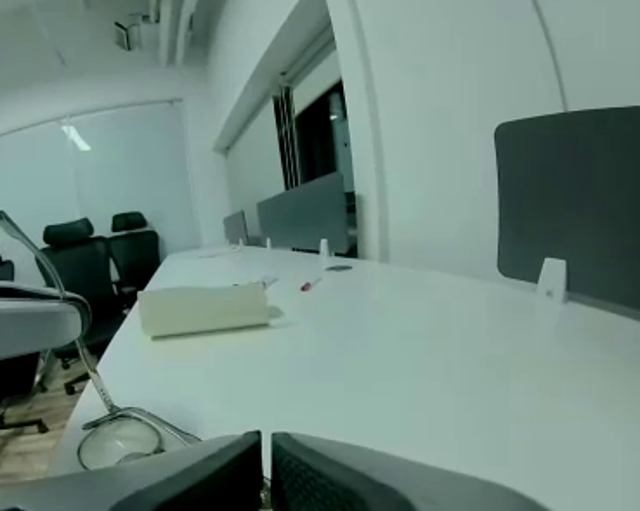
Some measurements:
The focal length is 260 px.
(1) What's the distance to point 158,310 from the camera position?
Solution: 28.0 cm
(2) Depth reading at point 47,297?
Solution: 11.7 cm
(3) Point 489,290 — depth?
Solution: 42.1 cm
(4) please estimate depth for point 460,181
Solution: 57.4 cm
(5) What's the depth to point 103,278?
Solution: 142.4 cm
